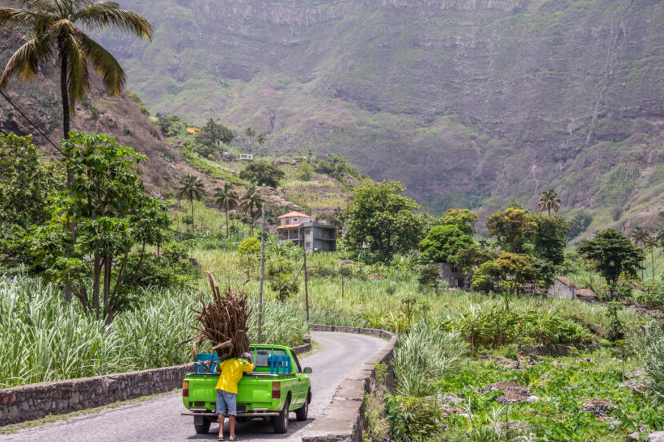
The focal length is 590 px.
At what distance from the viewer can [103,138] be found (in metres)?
17.7

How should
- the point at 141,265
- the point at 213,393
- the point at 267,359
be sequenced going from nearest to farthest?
the point at 213,393 < the point at 267,359 < the point at 141,265

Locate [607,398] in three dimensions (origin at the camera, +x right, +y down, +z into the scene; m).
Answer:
(8.22, 5.30, 17.43)

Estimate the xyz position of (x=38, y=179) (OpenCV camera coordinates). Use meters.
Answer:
(-12.47, -1.76, 25.89)

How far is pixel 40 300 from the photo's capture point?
13.7 m

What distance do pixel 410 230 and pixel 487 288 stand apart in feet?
62.8

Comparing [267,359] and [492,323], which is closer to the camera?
[267,359]

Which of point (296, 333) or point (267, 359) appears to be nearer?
point (267, 359)

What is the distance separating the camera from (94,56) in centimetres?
1902

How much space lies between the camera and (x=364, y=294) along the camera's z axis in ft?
169

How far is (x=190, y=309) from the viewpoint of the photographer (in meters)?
16.2

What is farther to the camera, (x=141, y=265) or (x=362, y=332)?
(x=362, y=332)

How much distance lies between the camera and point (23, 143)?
26.0 metres

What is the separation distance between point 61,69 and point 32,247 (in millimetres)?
5695

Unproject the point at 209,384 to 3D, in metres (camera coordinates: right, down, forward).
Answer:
(-1.81, 2.42, 8.94)

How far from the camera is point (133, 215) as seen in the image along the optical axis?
1852cm

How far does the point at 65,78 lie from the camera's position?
18.6 meters

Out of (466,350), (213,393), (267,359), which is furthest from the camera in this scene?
(466,350)

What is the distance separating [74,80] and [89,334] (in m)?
9.07

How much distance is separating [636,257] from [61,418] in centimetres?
7353

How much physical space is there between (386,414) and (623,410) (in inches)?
321

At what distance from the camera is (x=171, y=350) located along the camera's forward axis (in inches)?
635

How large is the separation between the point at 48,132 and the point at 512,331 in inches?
2787
